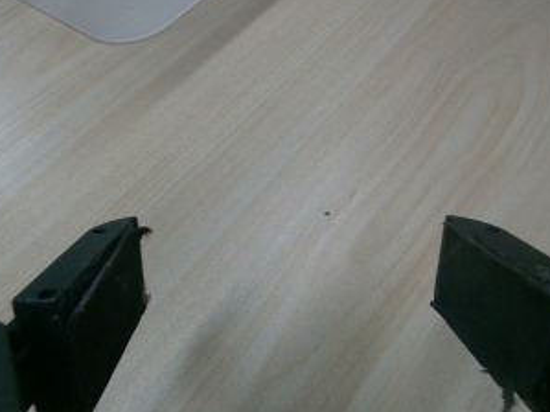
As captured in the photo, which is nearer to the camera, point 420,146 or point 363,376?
point 363,376

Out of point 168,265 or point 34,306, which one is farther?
point 168,265

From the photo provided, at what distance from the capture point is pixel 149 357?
0.408ft

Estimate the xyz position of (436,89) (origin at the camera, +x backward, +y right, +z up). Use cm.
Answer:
(-17.3, 6.9, 5.0)

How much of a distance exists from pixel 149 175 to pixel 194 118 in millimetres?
32

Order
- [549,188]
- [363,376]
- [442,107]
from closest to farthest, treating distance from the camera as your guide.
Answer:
[363,376]
[549,188]
[442,107]

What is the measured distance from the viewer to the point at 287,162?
6.21 inches

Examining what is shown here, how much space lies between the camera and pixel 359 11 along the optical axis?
0.199 metres

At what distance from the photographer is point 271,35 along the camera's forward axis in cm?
19.4

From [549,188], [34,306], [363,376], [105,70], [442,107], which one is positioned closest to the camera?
[34,306]

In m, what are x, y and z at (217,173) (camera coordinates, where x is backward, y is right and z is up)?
(-0.157, -0.023, 0.013)

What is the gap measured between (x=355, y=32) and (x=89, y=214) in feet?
0.478

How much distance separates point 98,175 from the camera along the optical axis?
0.521 ft

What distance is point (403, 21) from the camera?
7.65 inches

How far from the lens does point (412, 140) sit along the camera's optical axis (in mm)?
160

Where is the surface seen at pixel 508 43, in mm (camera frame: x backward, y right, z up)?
(-184, 105, 74)

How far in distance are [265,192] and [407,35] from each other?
0.106m

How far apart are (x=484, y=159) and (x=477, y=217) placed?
0.026m

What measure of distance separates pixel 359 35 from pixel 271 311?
137 millimetres

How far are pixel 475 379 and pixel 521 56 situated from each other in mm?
142

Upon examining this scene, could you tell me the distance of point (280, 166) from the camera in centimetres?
15.7

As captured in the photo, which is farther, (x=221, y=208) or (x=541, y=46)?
(x=541, y=46)

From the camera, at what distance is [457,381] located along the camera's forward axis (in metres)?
0.118
